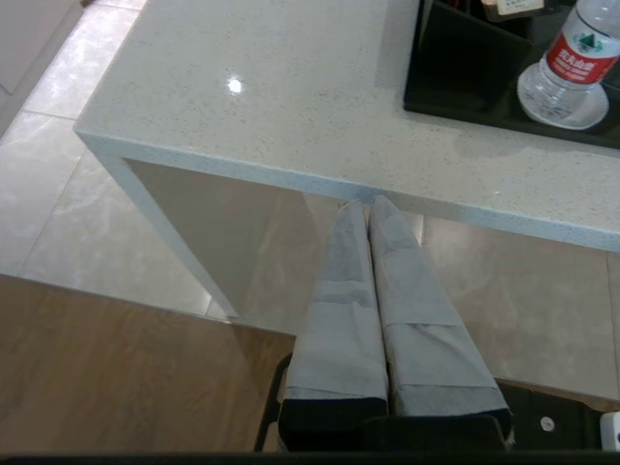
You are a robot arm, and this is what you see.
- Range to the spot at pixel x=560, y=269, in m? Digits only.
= 1.289
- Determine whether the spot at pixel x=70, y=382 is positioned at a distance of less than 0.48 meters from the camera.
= nope
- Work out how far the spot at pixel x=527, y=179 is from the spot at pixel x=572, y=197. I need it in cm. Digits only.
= 5.1
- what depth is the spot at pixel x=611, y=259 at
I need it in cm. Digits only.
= 129.4
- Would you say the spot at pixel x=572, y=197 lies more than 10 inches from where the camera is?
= yep
